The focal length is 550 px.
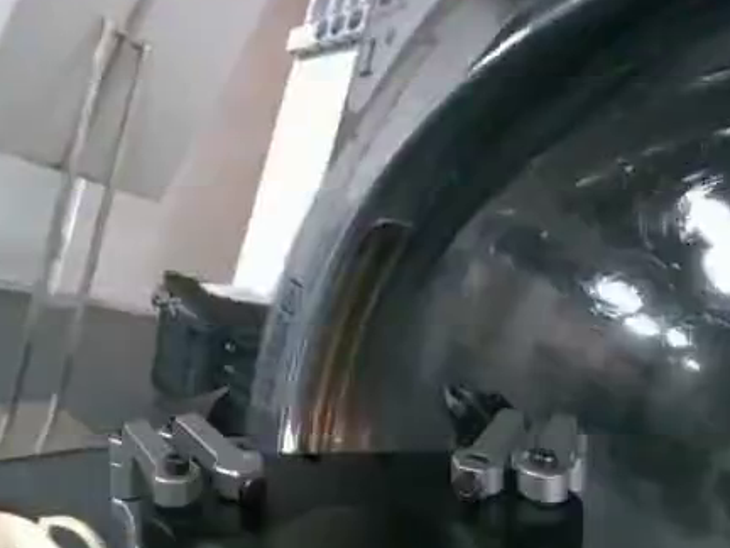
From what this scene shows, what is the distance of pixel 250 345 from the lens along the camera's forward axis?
5.214ft

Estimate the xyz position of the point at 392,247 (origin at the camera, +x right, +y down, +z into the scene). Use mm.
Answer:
(15, -15, 317)

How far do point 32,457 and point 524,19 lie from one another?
137.4 cm

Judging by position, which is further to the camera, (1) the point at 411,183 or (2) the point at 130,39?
(2) the point at 130,39

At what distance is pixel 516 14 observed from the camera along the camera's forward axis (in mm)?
251

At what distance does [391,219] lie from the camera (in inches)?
12.15

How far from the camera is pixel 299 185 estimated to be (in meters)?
1.773

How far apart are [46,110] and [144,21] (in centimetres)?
33.2

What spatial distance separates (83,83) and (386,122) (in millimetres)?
1251

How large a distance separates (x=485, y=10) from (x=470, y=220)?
4.27 inches

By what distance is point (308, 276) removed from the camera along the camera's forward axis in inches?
13.28

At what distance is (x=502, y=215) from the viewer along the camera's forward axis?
12.37 inches

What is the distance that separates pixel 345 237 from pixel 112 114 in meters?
1.288

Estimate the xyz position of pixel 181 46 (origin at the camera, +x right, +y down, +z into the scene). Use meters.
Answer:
(-0.494, -0.612, 1.433)

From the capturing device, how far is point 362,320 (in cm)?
33.3

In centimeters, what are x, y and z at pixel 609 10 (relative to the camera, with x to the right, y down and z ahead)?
(9.8, -10.6, 22.9)

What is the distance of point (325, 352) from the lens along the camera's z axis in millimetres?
332

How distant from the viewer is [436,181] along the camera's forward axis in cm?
29.9

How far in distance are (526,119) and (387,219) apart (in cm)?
8.6

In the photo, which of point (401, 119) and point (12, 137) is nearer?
point (401, 119)

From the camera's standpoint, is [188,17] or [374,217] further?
[188,17]
